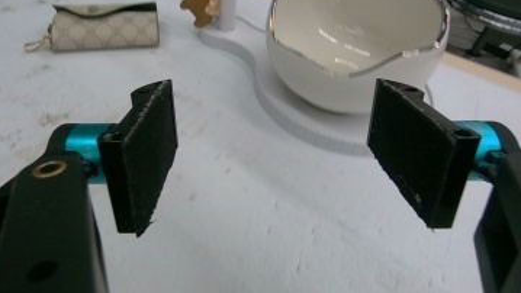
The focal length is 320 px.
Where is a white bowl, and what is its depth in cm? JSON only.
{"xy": [357, 26], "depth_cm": 28.7}
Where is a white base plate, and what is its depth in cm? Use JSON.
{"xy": [333, 131], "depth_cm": 24.8}
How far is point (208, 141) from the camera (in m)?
0.245
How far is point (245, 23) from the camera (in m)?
0.359
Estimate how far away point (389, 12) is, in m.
0.264
